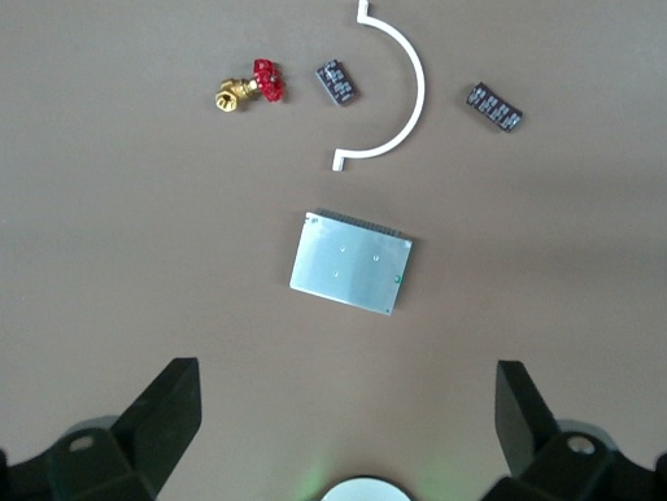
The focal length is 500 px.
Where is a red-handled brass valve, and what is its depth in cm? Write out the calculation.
Location: (266, 82)
Opposite edges: (220, 91), (280, 76)
Apparent size = √((280 - 220)² + (91 - 76)²) = 62 px
Real size ≈ 7.3 cm
Distance from the camera = focal length × real size / apparent size = 500 × 7.3 / 62 = 58.9 cm
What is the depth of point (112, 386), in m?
0.701
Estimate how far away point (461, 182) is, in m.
0.615
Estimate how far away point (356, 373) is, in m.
0.672
